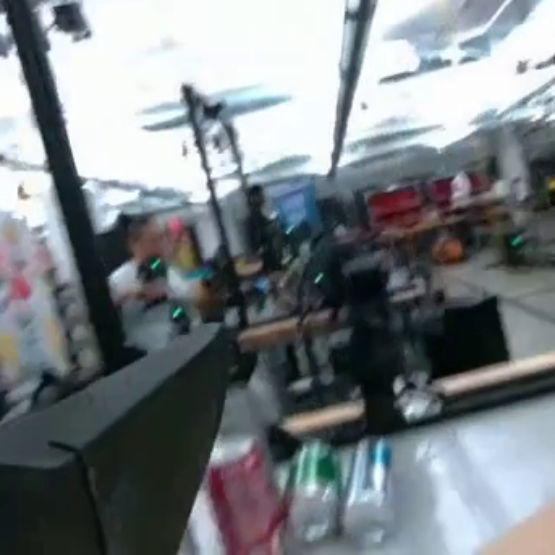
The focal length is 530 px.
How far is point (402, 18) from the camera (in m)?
3.863
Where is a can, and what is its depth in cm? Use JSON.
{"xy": [248, 505], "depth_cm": 52.0}
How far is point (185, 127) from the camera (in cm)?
422.8
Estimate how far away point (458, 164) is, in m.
4.806
